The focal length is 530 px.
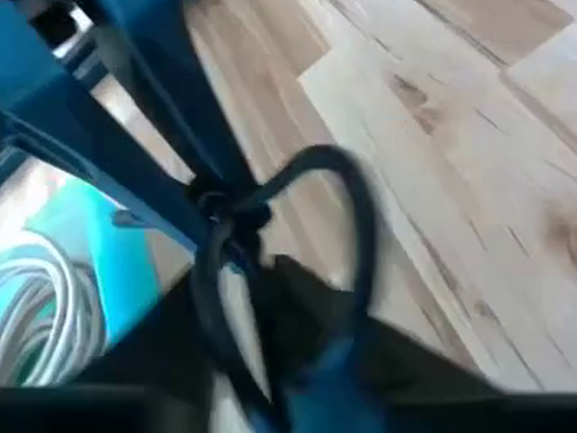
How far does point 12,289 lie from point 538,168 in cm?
38.7

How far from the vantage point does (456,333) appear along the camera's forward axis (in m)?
0.267

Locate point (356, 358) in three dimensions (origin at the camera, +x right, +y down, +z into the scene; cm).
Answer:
(0.8, 1.7, 6.8)

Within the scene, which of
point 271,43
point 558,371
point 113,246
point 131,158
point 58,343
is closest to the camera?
point 131,158

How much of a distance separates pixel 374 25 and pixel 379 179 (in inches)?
4.61

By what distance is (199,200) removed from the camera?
12.2 cm

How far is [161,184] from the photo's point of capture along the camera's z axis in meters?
0.117

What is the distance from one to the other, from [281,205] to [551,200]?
154 millimetres

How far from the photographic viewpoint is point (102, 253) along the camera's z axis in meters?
0.343

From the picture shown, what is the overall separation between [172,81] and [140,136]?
0.389 metres

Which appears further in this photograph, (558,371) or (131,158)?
(558,371)

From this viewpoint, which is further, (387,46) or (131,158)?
(387,46)

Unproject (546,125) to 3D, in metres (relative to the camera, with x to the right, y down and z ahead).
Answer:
(0.124, -0.045, 0.280)

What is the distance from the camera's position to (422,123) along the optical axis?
0.319 metres

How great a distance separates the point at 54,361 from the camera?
1.074ft

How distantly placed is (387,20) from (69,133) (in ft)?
0.977

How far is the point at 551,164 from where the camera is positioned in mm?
272

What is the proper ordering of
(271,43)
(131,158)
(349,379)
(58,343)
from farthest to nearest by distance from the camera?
1. (271,43)
2. (58,343)
3. (131,158)
4. (349,379)

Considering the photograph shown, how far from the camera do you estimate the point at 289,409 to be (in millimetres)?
91

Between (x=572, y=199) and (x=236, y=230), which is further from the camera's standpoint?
(x=572, y=199)

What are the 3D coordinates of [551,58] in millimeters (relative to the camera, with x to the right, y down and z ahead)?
(132, -81, 291)

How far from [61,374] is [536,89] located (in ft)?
1.064

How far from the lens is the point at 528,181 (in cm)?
27.5
